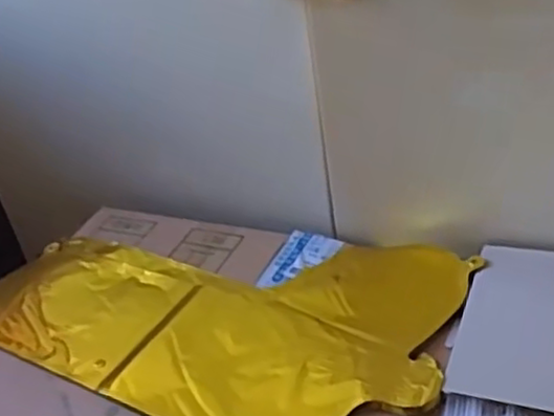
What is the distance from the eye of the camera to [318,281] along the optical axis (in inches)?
24.79

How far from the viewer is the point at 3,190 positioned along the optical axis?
969 millimetres

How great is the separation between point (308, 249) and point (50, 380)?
24.1 centimetres

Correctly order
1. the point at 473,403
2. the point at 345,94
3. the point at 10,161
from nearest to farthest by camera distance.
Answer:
the point at 473,403, the point at 345,94, the point at 10,161

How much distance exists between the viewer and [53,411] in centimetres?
55.0

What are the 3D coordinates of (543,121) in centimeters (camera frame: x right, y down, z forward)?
(23.5, -7.7, 64.3)

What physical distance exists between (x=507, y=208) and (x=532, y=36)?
0.154 metres

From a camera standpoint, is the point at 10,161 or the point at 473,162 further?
the point at 10,161

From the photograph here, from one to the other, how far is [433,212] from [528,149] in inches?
3.97

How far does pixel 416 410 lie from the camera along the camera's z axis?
49.8 cm

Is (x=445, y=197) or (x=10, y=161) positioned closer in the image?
(x=445, y=197)

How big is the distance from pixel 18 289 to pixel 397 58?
394mm

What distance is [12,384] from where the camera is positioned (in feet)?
1.906

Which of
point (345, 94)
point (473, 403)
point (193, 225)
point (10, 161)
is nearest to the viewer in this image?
point (473, 403)

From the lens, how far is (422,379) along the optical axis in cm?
51.3

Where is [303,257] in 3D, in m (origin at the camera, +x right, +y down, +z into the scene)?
(0.024, 0.044, 0.663)

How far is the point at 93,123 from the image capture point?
947 mm

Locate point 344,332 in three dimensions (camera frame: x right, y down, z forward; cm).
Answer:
(5.1, 9.5, 56.7)

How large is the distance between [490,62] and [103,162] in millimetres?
543

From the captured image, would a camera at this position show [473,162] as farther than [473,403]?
Yes

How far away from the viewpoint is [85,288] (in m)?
0.669

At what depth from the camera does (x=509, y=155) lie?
652 millimetres

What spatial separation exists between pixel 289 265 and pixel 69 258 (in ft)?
0.693
